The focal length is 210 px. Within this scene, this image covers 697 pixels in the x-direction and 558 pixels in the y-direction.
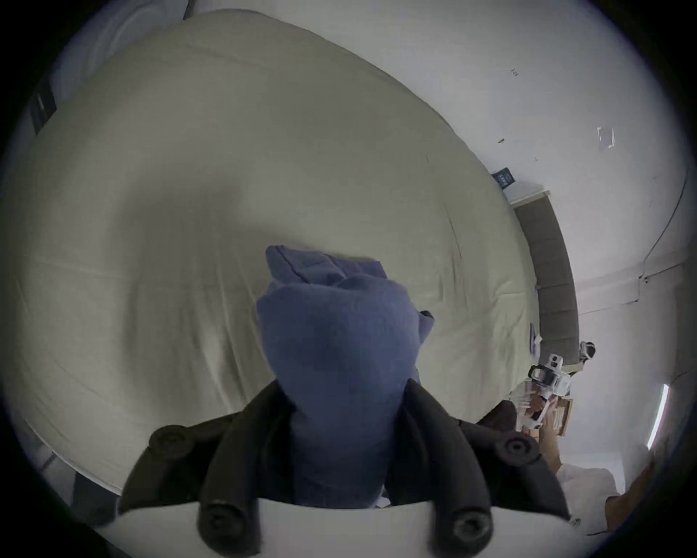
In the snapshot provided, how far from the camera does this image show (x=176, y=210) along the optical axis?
5.26 inches

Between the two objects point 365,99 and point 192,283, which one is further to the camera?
point 365,99

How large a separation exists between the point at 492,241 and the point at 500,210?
0.42 meters

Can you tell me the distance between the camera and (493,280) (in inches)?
19.45

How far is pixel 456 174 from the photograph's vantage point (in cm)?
51.3

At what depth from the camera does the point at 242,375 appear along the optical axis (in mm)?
142

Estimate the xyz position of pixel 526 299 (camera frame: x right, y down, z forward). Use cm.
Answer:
(87.5, 9.7, 76.5)

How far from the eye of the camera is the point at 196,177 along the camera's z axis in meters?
0.15

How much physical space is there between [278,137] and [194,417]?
300 millimetres

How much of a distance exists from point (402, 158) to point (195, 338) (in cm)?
41.3

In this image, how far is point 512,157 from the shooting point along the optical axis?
81.5cm

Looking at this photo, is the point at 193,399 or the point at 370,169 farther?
the point at 370,169

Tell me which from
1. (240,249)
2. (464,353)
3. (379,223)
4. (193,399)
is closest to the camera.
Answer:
(193,399)

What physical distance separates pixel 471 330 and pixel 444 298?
12.0 cm

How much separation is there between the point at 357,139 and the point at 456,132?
35.34 inches

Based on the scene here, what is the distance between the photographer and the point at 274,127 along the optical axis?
0.659 ft

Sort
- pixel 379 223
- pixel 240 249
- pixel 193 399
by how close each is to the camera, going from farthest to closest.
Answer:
pixel 379 223 > pixel 240 249 > pixel 193 399

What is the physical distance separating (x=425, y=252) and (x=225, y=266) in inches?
10.87

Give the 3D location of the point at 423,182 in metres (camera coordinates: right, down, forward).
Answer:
(0.147, -0.194, 0.363)

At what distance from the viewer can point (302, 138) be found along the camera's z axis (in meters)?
0.22

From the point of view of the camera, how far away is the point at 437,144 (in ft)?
1.64

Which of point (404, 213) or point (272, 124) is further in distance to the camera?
point (404, 213)

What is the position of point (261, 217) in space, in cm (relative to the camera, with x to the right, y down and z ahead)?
(-8.3, -5.9, 17.9)
